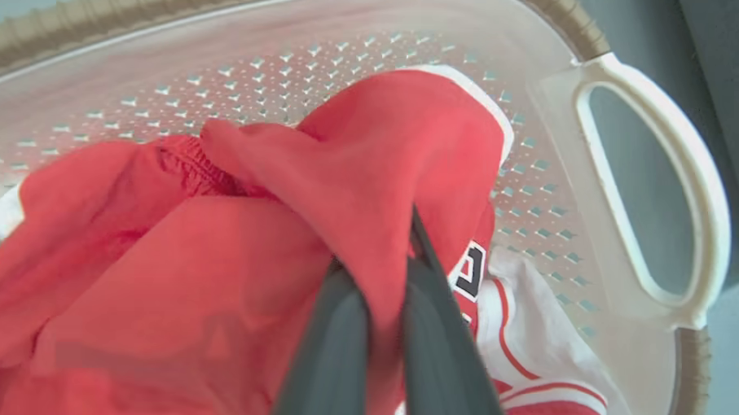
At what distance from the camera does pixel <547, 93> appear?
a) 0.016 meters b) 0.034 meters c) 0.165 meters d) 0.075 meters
c
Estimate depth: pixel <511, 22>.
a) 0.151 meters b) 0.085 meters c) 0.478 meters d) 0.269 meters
a
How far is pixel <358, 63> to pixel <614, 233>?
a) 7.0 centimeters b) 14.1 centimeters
b
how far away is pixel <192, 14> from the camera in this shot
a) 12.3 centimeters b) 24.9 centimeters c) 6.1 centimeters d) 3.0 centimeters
a
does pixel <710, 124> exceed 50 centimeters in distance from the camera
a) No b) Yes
a
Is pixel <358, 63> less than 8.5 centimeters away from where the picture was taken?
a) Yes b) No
b
